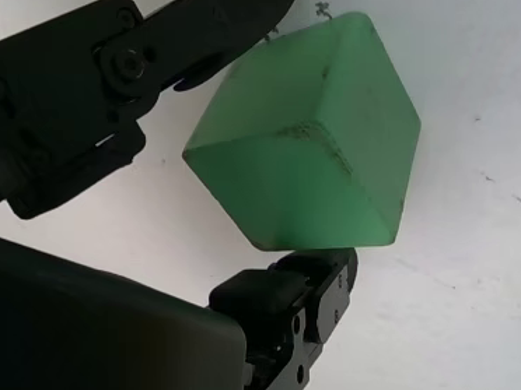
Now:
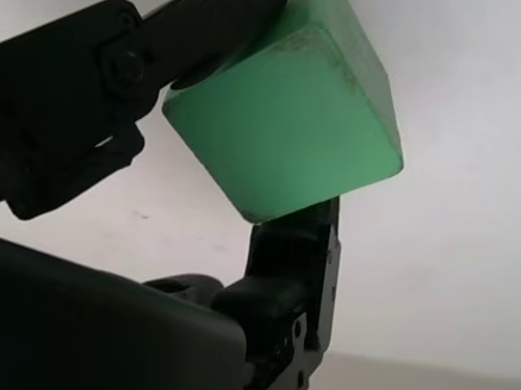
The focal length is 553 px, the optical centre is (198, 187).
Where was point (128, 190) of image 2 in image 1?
[93, 253]
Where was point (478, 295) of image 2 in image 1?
out of view
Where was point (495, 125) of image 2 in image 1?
[459, 322]
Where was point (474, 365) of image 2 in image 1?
out of view
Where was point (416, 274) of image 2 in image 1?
out of view
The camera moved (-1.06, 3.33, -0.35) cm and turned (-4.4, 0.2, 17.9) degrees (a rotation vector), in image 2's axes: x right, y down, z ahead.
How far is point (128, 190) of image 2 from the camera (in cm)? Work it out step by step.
Match in image 1: (93, 253)
Lens distortion: small
With the camera's turn undone = (93, 253) rotated by (4.4, -0.2, -17.9) degrees = (111, 240)
Parallax in y = 240 - 190 = 50 px
Pixels from centre = 240 - 187 = 53 px
Depth = (focal length · move down - pixels from centre · move ahead) / parallax = (553 · 3.33 - 53 · (-0.35)) / 50 = (1841.49 - (-18.55)) / 50 = 1860.04 / 50 = 37.2 cm
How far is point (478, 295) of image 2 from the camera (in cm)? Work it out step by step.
Match in image 1: out of view, so can't triangulate
Depth by eye ≈ 43.4 cm
